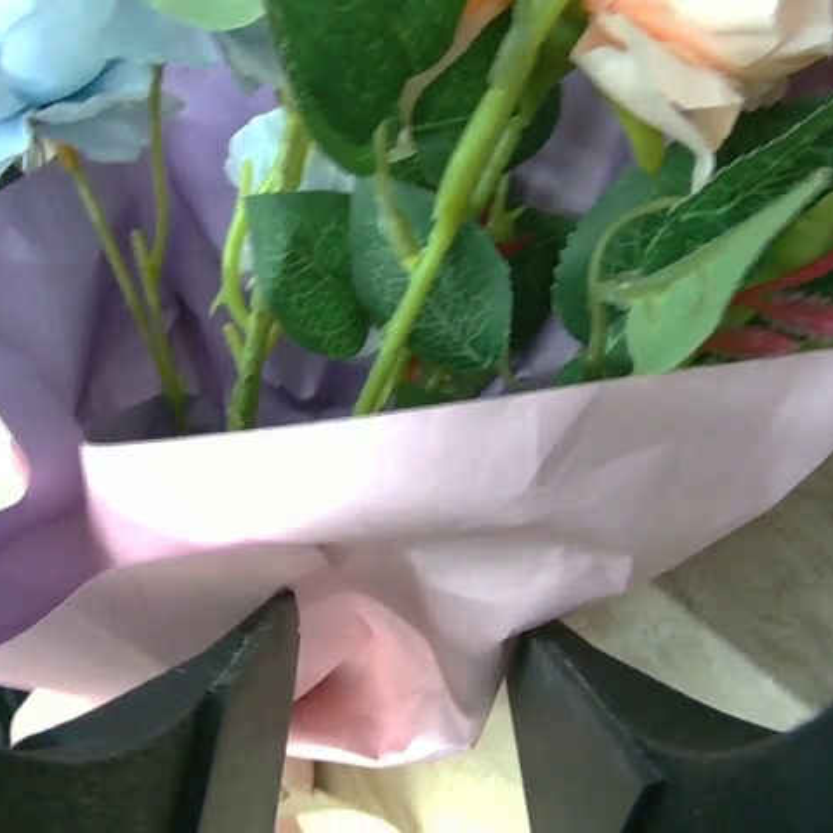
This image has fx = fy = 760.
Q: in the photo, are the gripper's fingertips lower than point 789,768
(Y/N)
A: N.
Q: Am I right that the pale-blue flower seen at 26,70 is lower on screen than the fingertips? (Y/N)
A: N.
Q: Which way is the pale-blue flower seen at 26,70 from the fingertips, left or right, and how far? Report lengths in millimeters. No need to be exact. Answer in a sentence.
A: The arm's lateral step to align the jaws with the pale-blue flower seen at 26,70 is 73 mm to the left.
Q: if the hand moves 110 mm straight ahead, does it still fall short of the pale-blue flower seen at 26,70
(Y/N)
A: N
